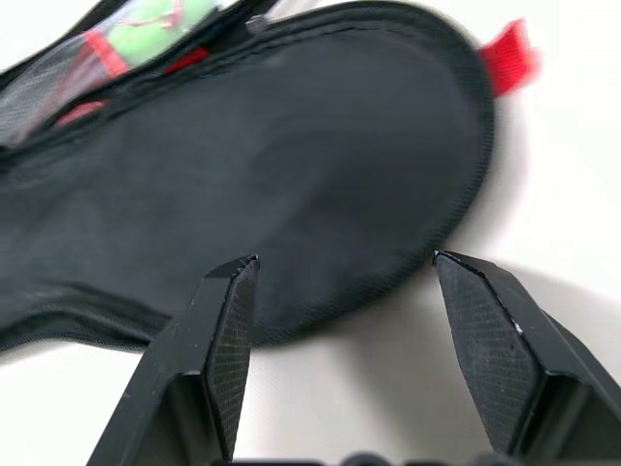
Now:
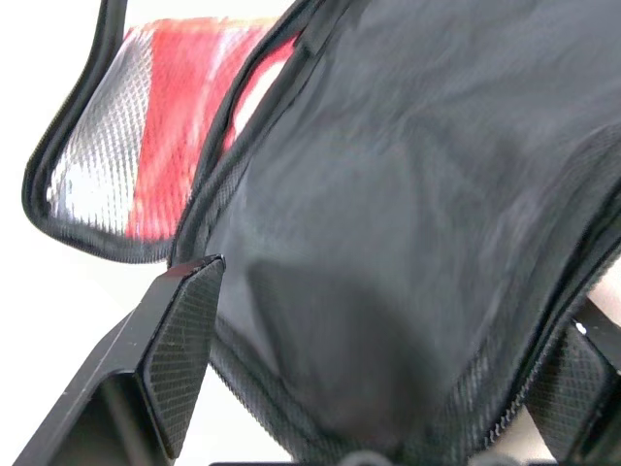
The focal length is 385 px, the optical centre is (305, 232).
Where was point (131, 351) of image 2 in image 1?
on the gripper
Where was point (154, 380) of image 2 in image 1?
on the gripper
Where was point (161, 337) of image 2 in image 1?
on the gripper
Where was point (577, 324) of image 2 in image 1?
on the gripper
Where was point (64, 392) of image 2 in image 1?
on the gripper
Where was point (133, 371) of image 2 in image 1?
on the gripper
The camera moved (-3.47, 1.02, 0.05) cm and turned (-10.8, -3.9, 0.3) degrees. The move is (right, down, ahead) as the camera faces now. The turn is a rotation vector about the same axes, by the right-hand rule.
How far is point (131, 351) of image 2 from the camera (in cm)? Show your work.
In image 1: it moves with the camera, so can't triangulate
Depth ≈ 6.2 cm
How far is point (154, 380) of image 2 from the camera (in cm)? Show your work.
In image 1: it moves with the camera, so can't triangulate
Depth ≈ 6.2 cm
